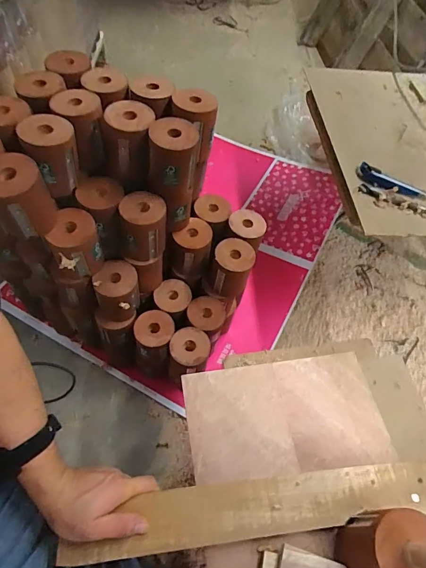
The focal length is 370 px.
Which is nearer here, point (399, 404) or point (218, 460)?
point (218, 460)

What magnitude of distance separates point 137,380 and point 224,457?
41.5 centimetres

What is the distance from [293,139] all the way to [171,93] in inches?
31.09

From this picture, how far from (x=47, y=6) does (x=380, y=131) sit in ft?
2.715

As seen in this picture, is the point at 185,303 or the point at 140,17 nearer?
the point at 185,303

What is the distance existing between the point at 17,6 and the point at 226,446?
93.5cm

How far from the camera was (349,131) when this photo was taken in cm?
87.3

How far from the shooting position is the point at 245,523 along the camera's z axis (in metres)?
0.433

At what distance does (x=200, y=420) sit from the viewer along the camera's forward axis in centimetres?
50.7

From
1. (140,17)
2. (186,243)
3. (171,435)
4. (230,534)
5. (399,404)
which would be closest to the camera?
(230,534)

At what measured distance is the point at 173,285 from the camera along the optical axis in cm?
76.9

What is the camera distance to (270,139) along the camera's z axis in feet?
4.439

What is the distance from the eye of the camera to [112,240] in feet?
2.154

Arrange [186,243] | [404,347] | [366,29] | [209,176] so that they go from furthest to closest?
[366,29], [209,176], [404,347], [186,243]

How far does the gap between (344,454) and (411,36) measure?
1397 millimetres

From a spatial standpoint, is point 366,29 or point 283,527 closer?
point 283,527

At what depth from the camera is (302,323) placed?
3.129 feet

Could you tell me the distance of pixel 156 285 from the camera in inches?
29.22

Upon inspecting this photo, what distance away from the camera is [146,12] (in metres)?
1.767

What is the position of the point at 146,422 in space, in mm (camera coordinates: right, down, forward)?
(-147, 305, 808)

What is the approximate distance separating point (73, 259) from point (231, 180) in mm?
772

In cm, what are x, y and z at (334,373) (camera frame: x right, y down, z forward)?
(18.6, 13.6, 56.1)

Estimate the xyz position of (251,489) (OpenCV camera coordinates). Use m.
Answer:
(0.047, 0.253, 0.453)
